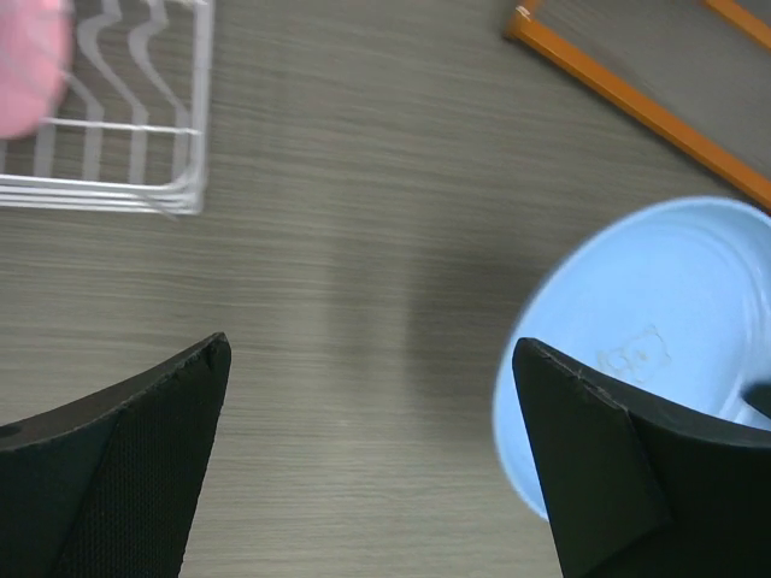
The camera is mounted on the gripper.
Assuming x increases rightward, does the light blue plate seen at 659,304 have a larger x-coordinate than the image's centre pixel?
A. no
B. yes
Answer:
B. yes
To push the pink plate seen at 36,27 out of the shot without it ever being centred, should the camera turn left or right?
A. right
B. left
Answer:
A. right
